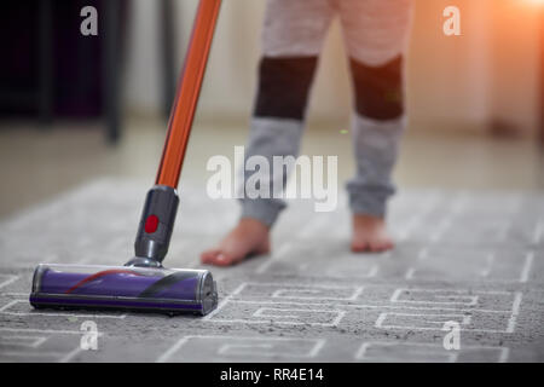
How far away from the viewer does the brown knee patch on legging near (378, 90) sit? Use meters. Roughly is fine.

about 2.4 m

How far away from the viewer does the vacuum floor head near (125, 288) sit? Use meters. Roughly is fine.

about 2.0 m

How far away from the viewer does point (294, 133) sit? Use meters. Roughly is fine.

about 2.4 m

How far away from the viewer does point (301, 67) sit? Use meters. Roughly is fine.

about 2.4 m

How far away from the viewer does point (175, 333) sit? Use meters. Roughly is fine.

about 1.9 m

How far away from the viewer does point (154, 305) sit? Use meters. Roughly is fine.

about 2.0 m

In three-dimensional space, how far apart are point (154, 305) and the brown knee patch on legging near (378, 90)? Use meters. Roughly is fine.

about 0.7 m

